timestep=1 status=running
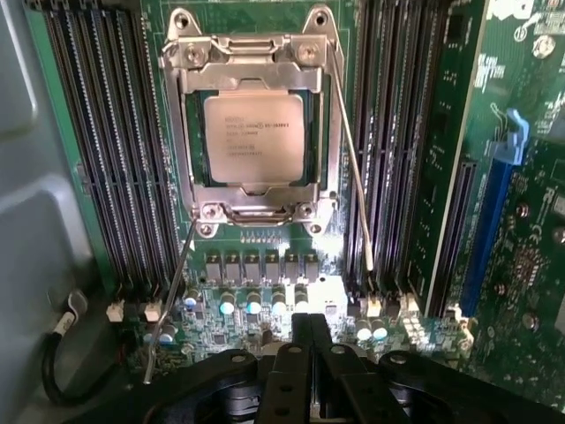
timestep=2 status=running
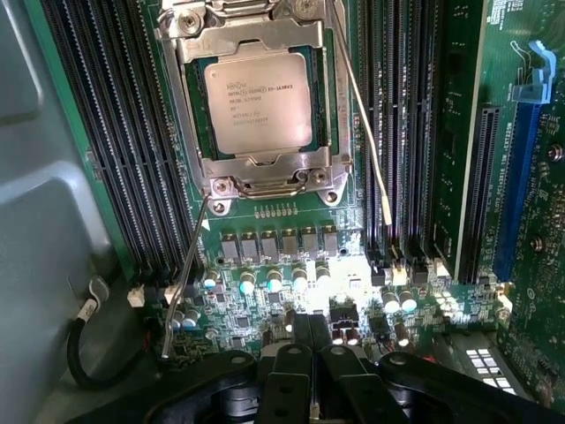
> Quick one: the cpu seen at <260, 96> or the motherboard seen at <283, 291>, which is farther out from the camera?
motherboard
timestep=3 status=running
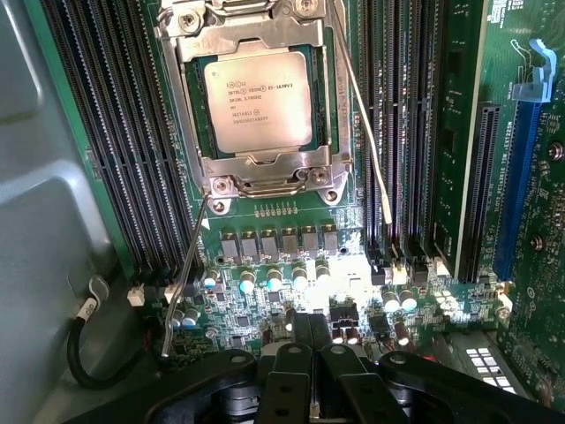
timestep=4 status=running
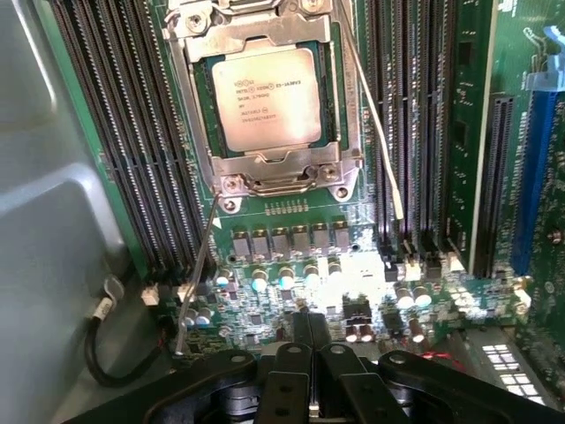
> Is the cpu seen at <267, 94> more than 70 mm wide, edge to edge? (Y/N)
N
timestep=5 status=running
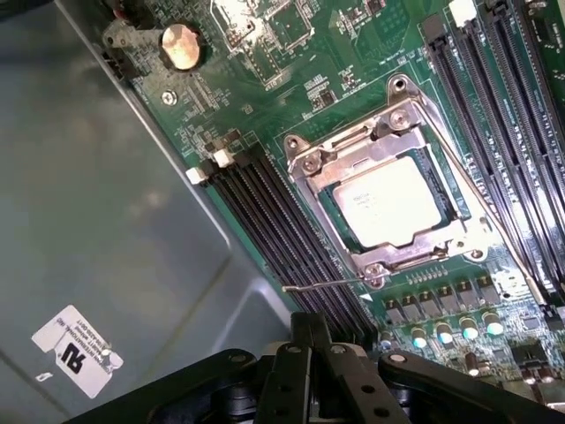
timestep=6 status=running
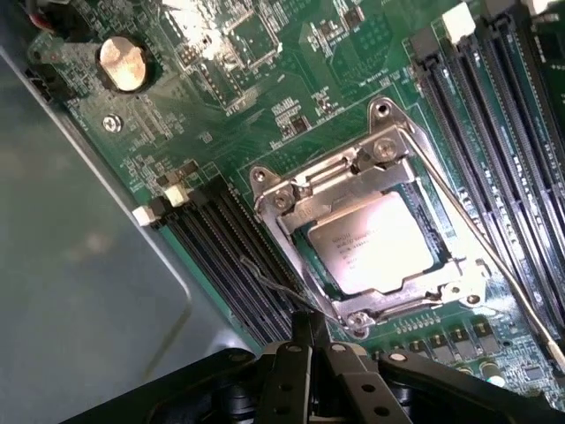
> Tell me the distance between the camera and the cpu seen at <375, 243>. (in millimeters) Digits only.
146
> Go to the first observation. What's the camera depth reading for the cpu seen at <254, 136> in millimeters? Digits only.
153
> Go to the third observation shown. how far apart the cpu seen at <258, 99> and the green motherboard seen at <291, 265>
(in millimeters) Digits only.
89
